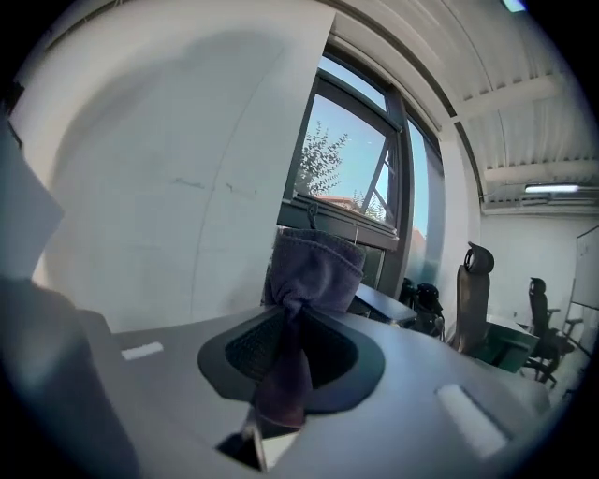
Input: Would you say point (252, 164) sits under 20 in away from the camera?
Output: yes
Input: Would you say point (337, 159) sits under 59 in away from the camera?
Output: yes
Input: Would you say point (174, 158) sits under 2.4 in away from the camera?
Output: no
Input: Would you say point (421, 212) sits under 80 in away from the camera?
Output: yes
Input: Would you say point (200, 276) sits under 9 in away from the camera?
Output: yes
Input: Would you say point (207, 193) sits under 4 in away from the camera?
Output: no
